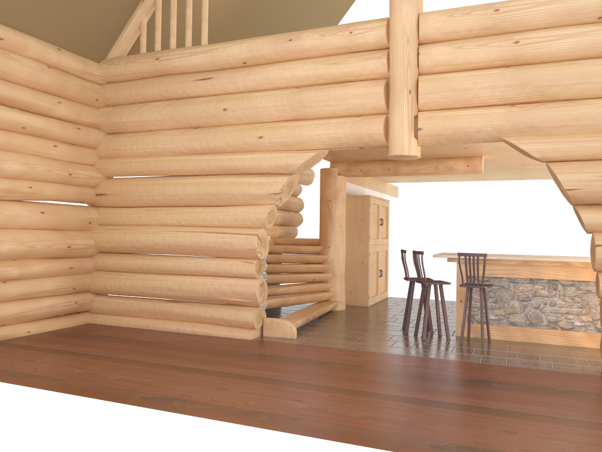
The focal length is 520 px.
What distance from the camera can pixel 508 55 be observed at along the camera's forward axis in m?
6.42

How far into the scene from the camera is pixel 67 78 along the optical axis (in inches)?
321

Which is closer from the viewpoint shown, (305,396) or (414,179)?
(305,396)

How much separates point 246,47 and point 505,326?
18.7ft

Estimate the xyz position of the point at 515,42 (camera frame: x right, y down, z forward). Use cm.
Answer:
(263, -224, 638)

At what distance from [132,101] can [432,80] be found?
4959 millimetres

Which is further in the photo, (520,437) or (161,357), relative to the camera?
(161,357)

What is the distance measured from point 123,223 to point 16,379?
3.69 metres

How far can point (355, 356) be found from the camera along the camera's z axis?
6.64m

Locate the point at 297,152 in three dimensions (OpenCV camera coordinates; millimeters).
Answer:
(-55, -1059, 7484)

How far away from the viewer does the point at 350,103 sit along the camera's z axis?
7134 millimetres

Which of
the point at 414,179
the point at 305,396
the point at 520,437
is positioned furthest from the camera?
the point at 414,179

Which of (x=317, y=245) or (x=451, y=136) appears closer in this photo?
(x=451, y=136)

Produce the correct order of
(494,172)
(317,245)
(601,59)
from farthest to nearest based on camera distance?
(494,172) > (317,245) > (601,59)

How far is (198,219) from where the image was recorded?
8132 millimetres

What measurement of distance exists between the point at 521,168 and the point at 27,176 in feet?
31.1

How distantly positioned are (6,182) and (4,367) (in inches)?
108

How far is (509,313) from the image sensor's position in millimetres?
7866

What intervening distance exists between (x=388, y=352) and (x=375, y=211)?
5.34 meters

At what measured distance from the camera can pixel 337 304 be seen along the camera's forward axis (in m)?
10.5

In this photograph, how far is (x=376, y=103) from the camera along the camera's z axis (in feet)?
23.0

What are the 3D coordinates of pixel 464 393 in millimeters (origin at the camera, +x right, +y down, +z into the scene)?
(1621, 1662, 5180)

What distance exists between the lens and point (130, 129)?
8.67 meters
